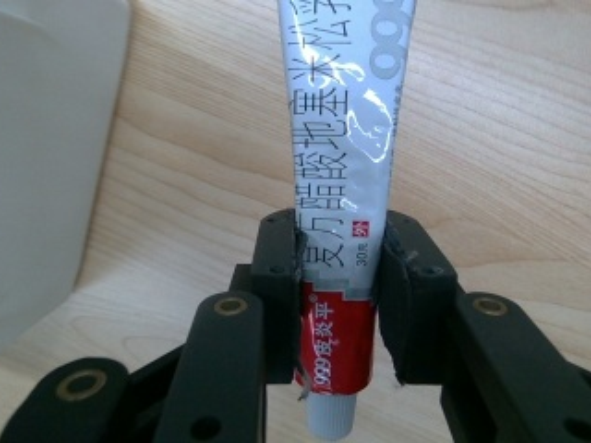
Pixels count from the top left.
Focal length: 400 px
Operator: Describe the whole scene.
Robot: Two black gripper jaws are closed around a silver and red tube printed with Chinese characters, with its pale ribbed cap pointing toward the bottom of the view. Below is a light wood-grain surface, and part of a smooth white object shows at the left edge.
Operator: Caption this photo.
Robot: A black gripper holds a tube with Chinese text above a wooden surface.
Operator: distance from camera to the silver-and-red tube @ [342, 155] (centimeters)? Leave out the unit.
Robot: 8.4
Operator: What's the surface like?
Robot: It is a light-coloured surface with a visible wood grain.
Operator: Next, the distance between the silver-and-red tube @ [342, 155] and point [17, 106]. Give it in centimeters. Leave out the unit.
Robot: 15.9
